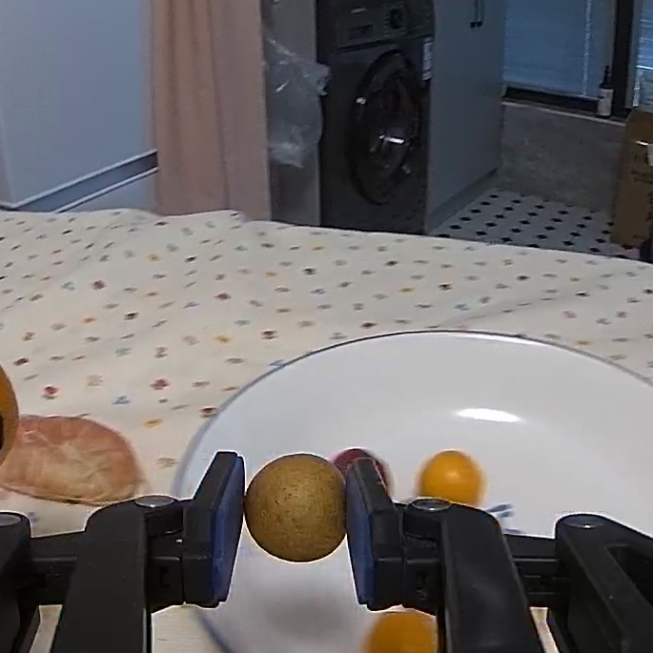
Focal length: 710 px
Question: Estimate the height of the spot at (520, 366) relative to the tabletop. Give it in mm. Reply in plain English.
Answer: Its height is 31 millimetres.

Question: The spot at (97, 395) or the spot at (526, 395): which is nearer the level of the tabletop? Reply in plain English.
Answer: The spot at (97, 395) is lower.

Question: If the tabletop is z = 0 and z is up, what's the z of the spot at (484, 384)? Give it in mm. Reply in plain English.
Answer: It's 24 millimetres up.

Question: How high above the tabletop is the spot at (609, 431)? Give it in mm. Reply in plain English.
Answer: It's 23 millimetres up.

